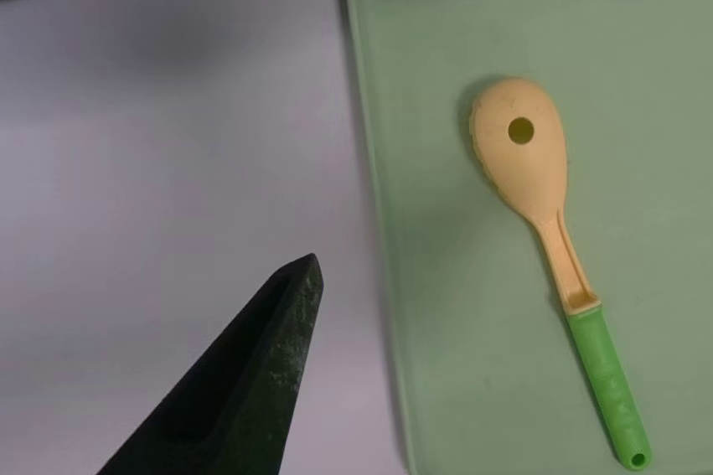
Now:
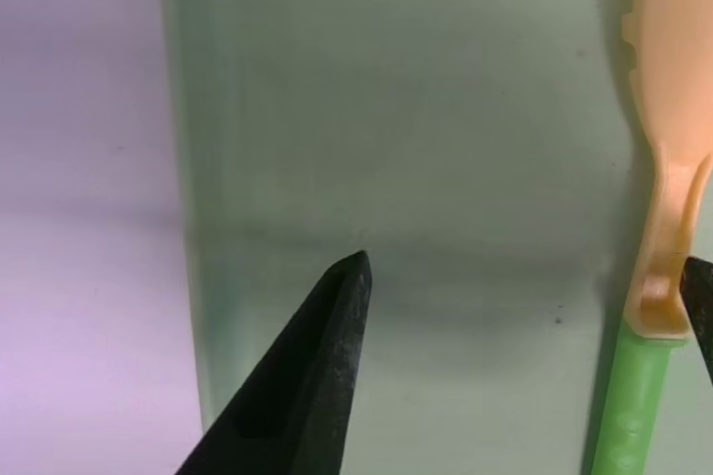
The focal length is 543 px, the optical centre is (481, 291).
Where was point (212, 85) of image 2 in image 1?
[387, 220]
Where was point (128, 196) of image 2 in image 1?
[345, 290]
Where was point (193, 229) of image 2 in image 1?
[381, 301]
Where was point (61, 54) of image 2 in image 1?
[312, 223]
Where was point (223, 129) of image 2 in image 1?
[394, 241]
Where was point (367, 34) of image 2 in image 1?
[461, 178]
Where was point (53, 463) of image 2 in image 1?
out of view
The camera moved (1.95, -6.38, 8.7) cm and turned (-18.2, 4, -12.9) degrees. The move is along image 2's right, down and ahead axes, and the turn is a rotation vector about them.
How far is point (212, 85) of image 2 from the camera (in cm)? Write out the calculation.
Same point in image 1: (387, 220)
Lens distortion: small
Corrected for the turn = (387, 220) rotated by (18.2, -4, 12.9) degrees = (377, 2)
Shift in x = 377 − 212 = 165 px
Pixels from centre = 377 − 481 = -104 px
Depth = (focal length × move right − pixels from centre × move ahead) ÷ shift = (543 × 1.95 − (-104) × 8.7) ÷ 165 = (1058.85 − (-904.8)) ÷ 165 = 1963.65 ÷ 165 = 11.9 cm
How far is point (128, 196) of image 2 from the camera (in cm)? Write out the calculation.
Same point in image 1: (345, 290)
Lens distortion: small
Corrected for the turn = (345, 290) rotated by (18.2, -4, 12.9) degrees = (318, 72)
Shift in x = 318 − 128 = 190 px
Pixels from centre = 318 − 481 = -163 px
Depth = (focal length × move right − pixels from centre × move ahead) ÷ shift = (543 × 1.95 − (-163) × 8.7) ÷ 190 = (1058.85 − (-1418.1)) ÷ 190 = 2476.95 ÷ 190 = 13.0 cm
